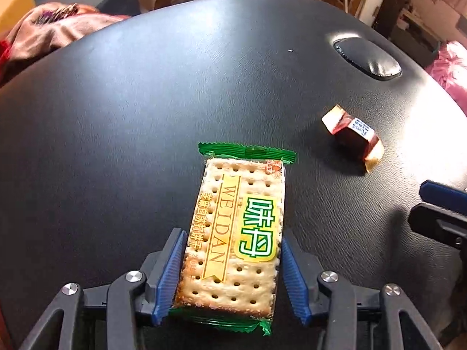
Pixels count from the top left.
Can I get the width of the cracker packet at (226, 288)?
I'd say 4.6 cm.
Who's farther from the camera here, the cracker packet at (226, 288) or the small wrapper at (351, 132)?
I think the small wrapper.
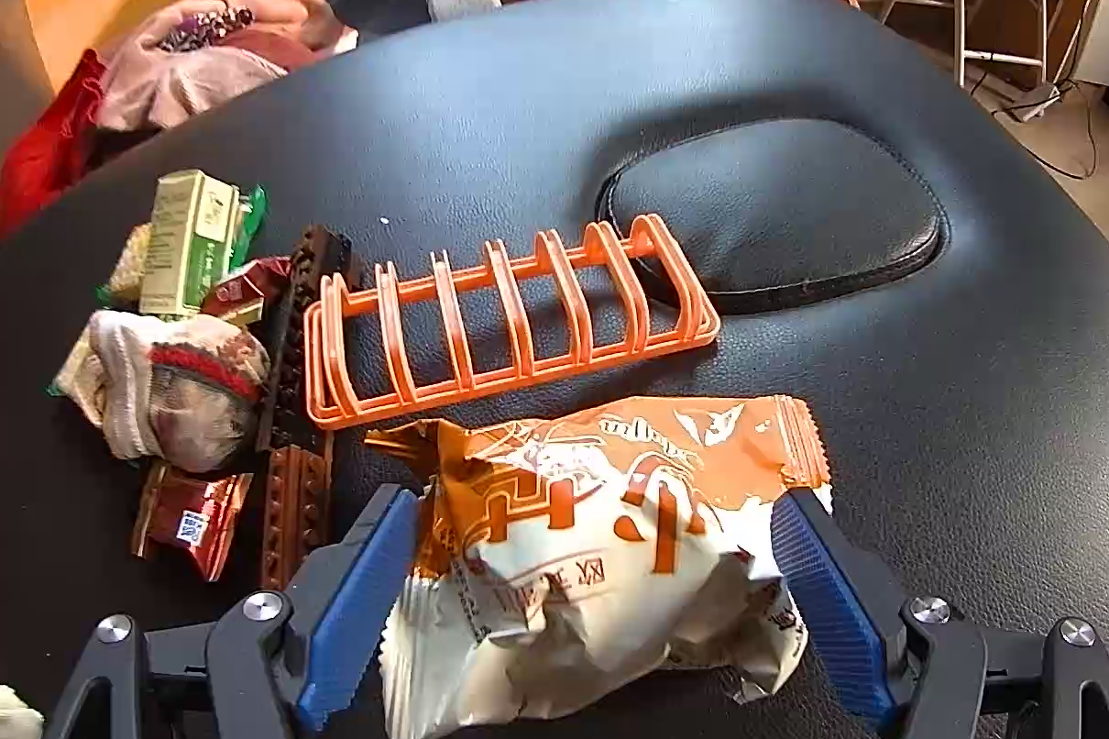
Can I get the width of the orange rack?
I'd say 4.8 cm.
